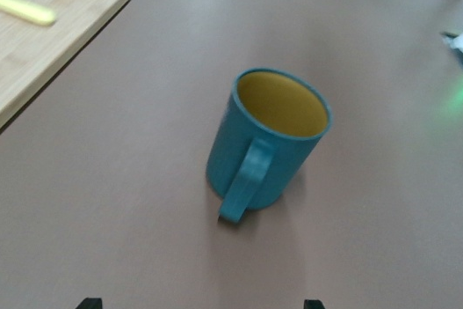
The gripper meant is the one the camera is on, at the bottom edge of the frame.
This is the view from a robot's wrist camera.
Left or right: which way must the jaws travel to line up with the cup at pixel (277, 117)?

right

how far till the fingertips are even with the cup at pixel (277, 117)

Estimated 15.1cm.

